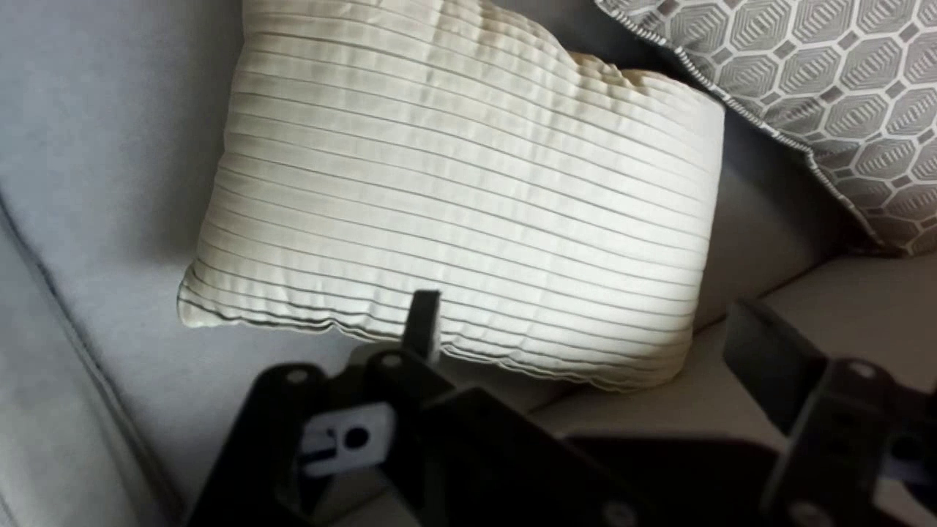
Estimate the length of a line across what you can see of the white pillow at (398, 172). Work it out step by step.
Actual span ~ 36.6 cm
Endpoints: (226, 147), (711, 219)
Span in pixels = sqrt((711 - 226)**2 + (219 - 147)**2) = 490 px
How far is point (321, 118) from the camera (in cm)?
32.7
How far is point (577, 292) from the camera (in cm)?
41.0
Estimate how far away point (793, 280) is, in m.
0.614
